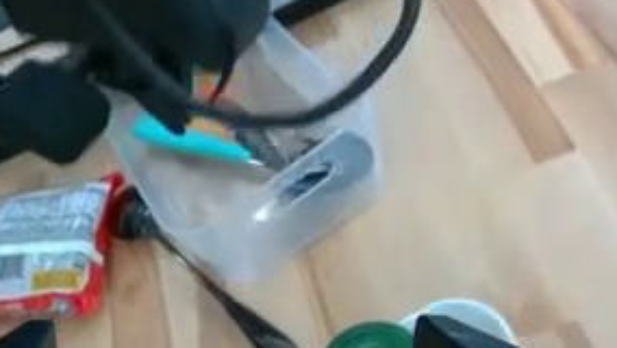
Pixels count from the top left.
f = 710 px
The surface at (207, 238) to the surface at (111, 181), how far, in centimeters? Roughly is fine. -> 9 cm
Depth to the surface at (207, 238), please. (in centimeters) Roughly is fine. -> 47 cm
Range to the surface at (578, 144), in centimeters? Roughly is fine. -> 44 cm
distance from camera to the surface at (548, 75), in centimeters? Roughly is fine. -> 47 cm
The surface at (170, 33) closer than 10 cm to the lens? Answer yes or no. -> no
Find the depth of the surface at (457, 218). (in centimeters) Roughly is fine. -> 43 cm
